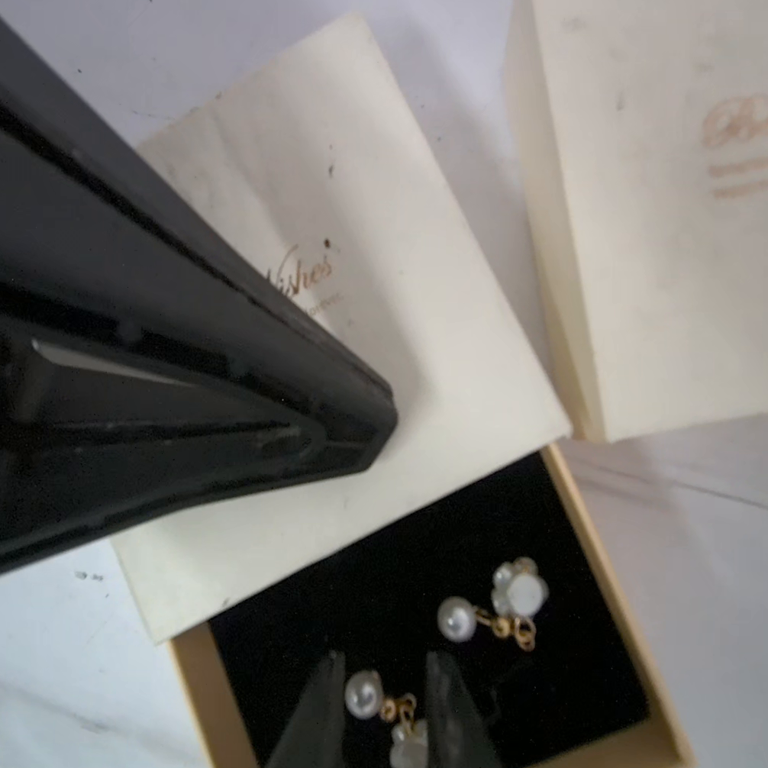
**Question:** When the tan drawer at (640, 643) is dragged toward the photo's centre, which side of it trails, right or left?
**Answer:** Right.

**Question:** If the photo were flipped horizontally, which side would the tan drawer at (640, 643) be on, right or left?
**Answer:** Left.

